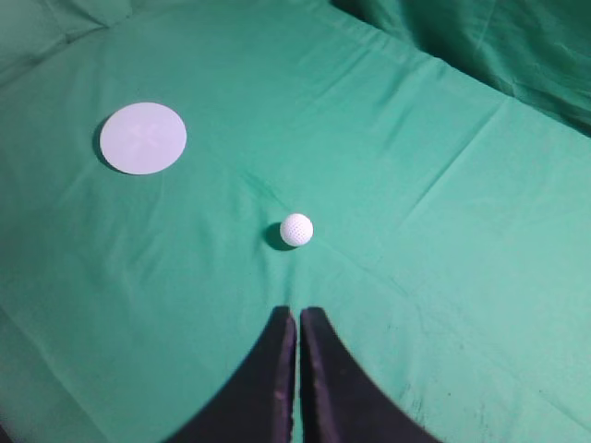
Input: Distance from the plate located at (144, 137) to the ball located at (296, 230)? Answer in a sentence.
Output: The ball located at (296, 230) and the plate located at (144, 137) sit about 28.2 centimetres from each other.
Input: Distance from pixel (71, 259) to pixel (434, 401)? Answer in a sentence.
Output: Pixel (434, 401) and pixel (71, 259) sit about 45.9 centimetres from each other.
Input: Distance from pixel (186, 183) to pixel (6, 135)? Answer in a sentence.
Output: Pixel (6, 135) and pixel (186, 183) sit about 30.0 centimetres from each other.
